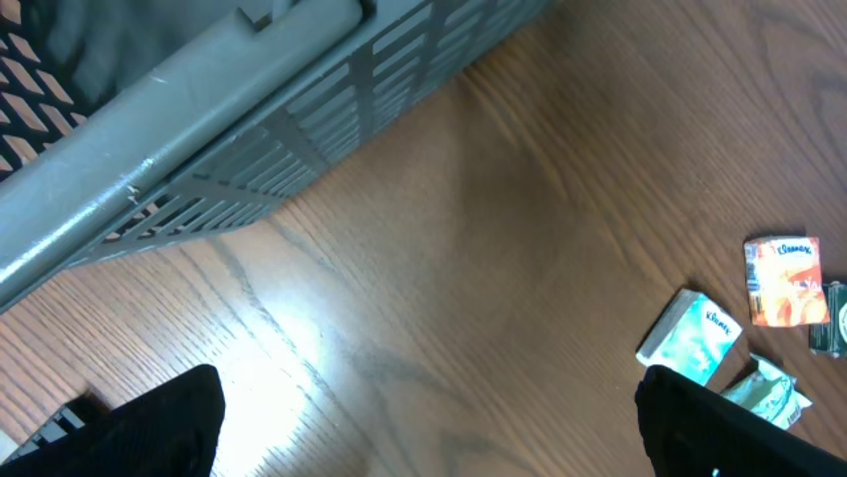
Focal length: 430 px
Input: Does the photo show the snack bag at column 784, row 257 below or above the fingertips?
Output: above
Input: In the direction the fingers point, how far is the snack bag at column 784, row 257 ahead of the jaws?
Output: 24.2 cm
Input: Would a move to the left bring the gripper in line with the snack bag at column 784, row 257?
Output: no
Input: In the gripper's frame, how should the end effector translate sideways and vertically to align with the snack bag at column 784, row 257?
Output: right by 29.8 cm, down by 9.7 cm
